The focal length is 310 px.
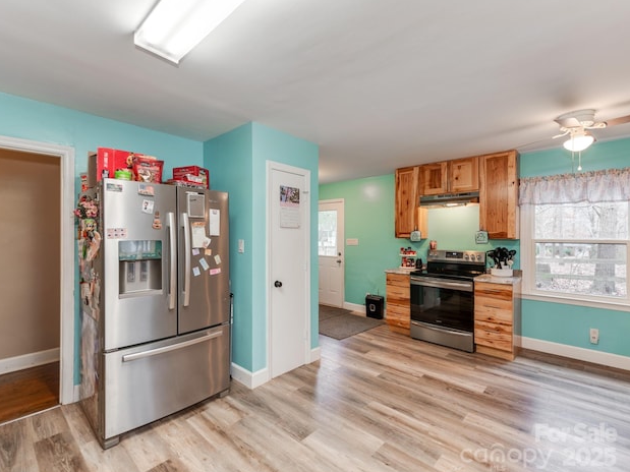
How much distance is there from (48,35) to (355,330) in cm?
430

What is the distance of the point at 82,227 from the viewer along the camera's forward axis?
7.64ft

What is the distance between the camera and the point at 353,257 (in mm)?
5669

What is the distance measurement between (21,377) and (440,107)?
4.67 m

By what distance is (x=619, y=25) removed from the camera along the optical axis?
1.53m

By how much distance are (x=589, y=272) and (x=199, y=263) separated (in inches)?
167

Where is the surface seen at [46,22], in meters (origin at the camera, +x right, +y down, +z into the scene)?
(-1.32, -1.05, 1.51)

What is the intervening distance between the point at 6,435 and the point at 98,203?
175cm

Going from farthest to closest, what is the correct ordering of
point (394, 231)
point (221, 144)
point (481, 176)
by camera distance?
1. point (394, 231)
2. point (481, 176)
3. point (221, 144)

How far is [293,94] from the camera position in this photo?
227 centimetres

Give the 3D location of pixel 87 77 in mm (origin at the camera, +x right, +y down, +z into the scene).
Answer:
(-1511, -1049, 2032)

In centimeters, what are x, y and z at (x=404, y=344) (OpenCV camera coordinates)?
(117, 141, 395)

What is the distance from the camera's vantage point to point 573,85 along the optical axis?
2145 mm

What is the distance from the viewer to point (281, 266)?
3.08 m

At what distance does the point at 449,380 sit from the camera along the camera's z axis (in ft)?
9.70

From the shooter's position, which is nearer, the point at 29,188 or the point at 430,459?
the point at 430,459

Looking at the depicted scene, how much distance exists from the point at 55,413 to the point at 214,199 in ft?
6.86

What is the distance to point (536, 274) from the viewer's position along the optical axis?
12.5 feet

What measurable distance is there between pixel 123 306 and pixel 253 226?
3.96ft

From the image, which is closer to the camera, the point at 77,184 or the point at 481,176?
the point at 77,184

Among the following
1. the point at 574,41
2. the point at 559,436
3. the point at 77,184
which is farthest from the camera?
the point at 77,184

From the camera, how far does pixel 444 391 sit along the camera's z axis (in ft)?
9.08

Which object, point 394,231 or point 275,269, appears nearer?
point 275,269
